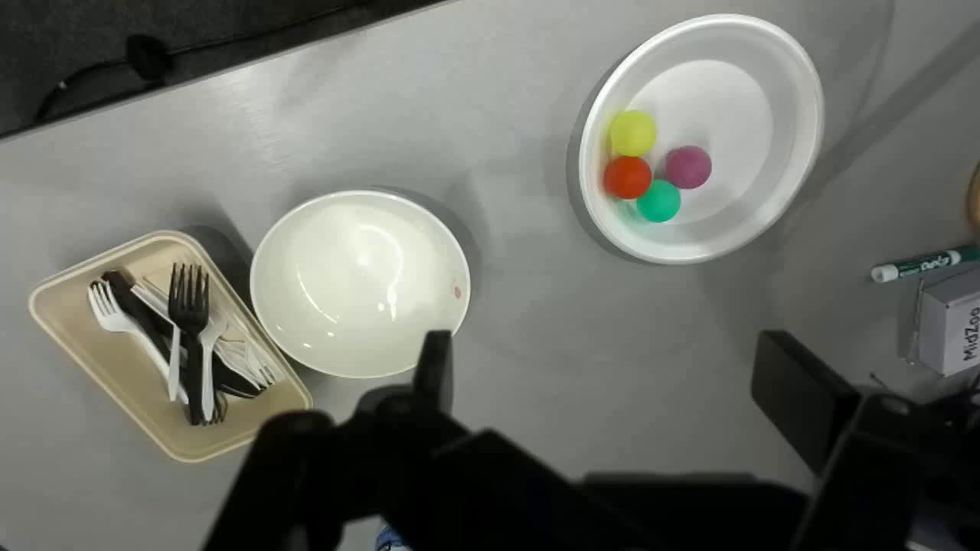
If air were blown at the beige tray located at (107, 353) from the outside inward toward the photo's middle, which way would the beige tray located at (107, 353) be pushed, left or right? right
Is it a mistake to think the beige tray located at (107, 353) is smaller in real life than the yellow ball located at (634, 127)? yes
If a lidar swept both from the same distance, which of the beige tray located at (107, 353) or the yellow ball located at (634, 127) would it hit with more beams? the beige tray
